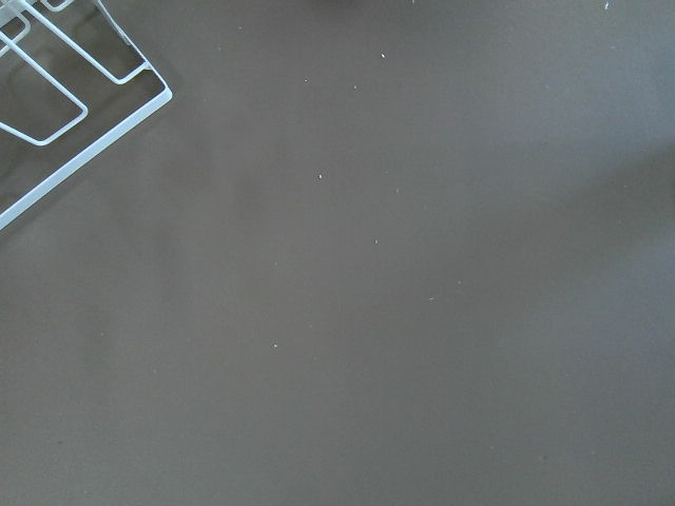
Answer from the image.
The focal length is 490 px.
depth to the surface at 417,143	38.2 centimetres
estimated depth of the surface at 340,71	38.5 centimetres
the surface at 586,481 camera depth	36.1 centimetres
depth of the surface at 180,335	35.5 centimetres
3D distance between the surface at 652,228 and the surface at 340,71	27.6 centimetres
